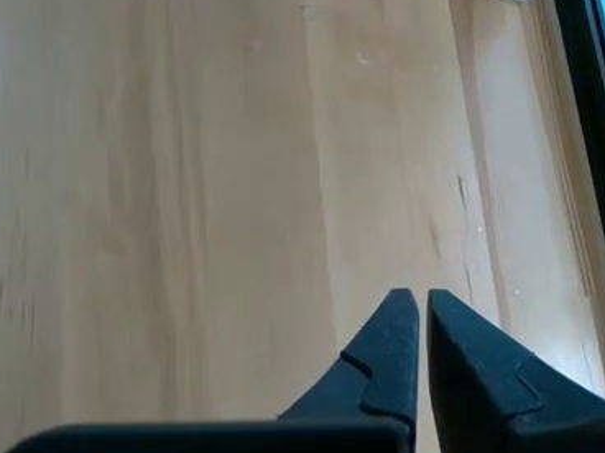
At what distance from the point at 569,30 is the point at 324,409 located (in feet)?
1.106

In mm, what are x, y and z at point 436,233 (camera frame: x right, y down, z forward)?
(61, 3, 237)

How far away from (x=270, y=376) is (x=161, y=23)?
134 millimetres

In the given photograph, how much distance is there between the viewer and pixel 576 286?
10.67 inches

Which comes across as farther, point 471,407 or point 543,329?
point 543,329

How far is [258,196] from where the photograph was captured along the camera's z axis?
0.204 metres

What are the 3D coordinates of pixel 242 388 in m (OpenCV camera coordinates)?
(-0.019, 0.055, 0.185)

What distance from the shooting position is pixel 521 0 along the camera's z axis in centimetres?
30.7

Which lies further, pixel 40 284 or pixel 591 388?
pixel 591 388

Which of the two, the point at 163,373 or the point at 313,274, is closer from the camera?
the point at 163,373

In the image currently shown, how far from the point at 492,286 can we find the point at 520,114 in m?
0.104

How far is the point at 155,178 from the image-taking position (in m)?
0.189

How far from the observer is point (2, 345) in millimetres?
160

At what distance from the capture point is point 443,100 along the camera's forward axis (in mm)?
258

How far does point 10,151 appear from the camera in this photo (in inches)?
6.79

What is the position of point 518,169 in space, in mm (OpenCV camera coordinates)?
(116, -30, 272)

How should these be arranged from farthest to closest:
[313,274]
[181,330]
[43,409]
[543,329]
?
1. [543,329]
2. [313,274]
3. [181,330]
4. [43,409]

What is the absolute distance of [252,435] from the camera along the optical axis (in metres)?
0.037

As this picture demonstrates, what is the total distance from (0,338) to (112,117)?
7.6 cm

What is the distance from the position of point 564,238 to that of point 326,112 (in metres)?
0.152

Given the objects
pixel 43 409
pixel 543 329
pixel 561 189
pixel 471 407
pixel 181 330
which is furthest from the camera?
pixel 561 189

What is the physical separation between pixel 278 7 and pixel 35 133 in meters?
0.109

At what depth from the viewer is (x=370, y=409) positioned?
61mm
